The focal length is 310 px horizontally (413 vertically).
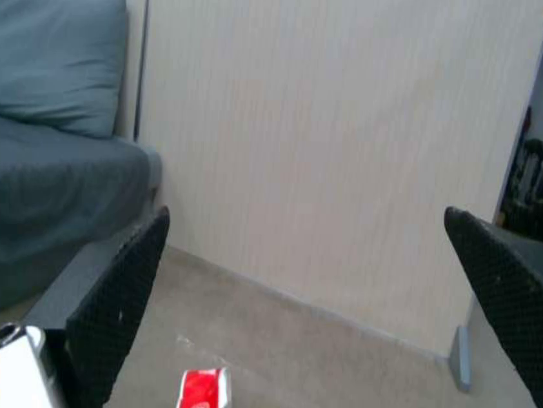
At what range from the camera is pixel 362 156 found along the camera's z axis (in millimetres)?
1077

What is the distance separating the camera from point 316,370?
35.28 inches

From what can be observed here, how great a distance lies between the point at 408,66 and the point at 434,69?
0.078 m

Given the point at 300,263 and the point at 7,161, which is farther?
the point at 300,263

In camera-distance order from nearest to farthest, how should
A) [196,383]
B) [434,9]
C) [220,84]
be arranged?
[196,383]
[434,9]
[220,84]

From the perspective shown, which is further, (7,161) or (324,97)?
(324,97)

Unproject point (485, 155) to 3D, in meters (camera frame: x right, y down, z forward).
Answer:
(0.676, -0.115, 0.972)

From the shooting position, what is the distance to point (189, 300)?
3.416 ft

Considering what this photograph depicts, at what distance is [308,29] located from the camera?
3.491 ft

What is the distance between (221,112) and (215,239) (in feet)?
1.235

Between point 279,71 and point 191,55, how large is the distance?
0.346 metres

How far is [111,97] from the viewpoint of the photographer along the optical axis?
47.17 inches

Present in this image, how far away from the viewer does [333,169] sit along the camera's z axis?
111.1 centimetres

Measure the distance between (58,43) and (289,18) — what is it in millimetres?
814

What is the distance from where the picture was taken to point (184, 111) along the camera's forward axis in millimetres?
1234

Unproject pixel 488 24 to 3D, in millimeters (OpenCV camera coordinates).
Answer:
(648, -401, 920)

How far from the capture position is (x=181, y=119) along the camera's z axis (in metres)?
1.243
